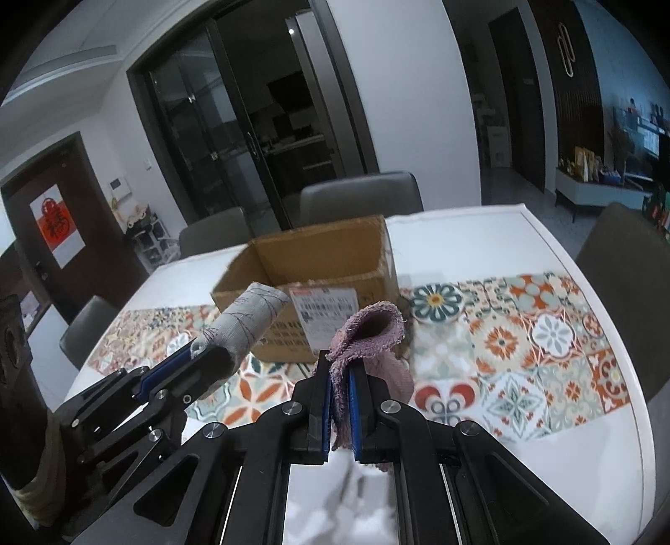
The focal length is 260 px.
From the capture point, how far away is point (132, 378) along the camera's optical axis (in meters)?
0.103

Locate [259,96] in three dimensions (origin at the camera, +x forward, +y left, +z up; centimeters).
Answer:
(270.9, 109.4, 264.4)

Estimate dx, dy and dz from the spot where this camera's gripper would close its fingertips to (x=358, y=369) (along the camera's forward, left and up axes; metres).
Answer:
(-0.030, -0.007, 0.005)

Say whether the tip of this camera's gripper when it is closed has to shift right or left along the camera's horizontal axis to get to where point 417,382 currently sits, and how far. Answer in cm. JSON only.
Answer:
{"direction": "right", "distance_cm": 9.9}

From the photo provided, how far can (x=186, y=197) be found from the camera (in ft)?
5.638

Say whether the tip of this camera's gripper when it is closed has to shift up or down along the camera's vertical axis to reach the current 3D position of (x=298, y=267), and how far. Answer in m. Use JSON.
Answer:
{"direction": "up", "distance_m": 0.073}

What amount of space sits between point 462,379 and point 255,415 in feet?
0.935

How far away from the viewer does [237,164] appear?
1.538 metres

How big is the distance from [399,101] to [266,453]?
1.442 metres

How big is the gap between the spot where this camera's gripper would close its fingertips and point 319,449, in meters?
0.066

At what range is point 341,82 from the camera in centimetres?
103.2

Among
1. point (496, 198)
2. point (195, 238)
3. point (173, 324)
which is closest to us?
point (173, 324)

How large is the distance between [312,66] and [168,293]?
1.483 meters

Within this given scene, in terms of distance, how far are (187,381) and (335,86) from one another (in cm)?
158.2

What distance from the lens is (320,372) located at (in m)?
0.097

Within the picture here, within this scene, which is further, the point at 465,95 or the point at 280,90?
the point at 280,90

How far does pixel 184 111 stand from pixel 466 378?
6.909 feet

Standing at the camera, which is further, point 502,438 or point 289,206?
point 289,206

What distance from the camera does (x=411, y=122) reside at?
1.104 meters

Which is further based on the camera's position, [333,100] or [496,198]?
[496,198]

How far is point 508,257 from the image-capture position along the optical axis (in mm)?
424

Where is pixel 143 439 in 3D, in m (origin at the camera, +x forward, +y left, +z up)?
(0.064, 0.074, -0.057)

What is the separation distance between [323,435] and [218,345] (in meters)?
0.091

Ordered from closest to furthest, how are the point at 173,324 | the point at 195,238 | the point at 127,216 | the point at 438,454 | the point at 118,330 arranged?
the point at 438,454, the point at 173,324, the point at 118,330, the point at 195,238, the point at 127,216

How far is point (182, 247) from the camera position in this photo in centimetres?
91.0

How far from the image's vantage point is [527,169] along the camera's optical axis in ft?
7.192

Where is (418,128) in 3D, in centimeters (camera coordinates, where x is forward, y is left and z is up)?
(111.8, -41.5, 83.8)
